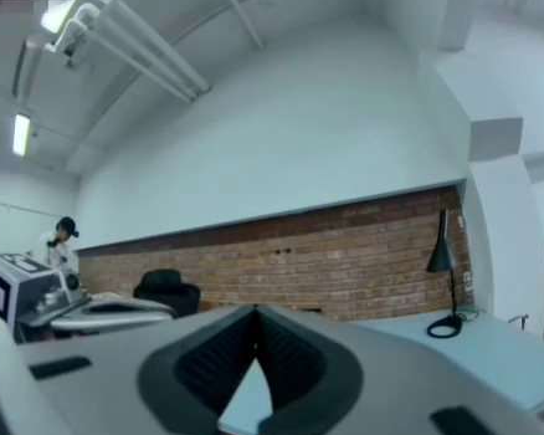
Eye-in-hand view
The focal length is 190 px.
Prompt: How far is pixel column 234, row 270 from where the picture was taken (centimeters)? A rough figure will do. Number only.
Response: 125

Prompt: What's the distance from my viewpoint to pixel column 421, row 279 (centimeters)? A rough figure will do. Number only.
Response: 83

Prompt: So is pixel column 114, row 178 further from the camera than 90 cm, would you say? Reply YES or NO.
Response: YES

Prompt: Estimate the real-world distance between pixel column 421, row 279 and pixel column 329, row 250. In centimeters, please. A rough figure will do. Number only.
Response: 53

